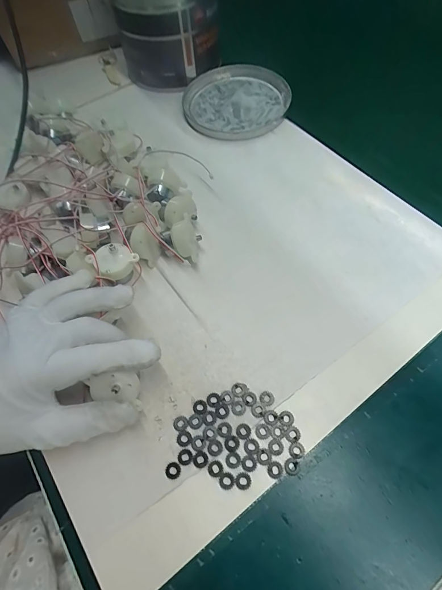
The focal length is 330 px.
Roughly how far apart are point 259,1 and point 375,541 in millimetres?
613

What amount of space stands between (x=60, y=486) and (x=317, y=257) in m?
0.270

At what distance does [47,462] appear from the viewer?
228mm

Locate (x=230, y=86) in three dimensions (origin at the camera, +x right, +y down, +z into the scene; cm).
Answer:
(1.2, -27.6, 44.2)

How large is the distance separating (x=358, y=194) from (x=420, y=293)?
0.115 meters

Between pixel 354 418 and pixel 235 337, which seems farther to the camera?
pixel 235 337

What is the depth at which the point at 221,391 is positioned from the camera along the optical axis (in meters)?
0.251

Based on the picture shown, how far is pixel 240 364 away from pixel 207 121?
0.999 ft

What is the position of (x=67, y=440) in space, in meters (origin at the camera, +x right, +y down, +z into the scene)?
(-0.101, 0.096, 0.222)

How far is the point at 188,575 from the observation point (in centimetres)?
20.2

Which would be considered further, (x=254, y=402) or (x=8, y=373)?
(x=254, y=402)

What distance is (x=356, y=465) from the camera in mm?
225

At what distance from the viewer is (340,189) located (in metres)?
0.339

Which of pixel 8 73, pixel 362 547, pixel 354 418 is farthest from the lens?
pixel 8 73

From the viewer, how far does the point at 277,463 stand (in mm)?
227

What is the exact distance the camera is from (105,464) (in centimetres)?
23.2

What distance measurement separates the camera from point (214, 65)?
17.58 inches

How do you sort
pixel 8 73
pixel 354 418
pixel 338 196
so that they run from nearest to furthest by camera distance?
pixel 354 418 < pixel 338 196 < pixel 8 73

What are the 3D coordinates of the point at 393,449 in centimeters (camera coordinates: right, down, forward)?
(11.8, 10.5, 22.8)

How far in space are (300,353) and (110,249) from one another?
0.181 m

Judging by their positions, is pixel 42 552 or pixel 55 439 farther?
pixel 42 552

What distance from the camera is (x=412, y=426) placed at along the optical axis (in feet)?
0.769

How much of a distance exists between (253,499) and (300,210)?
0.817ft
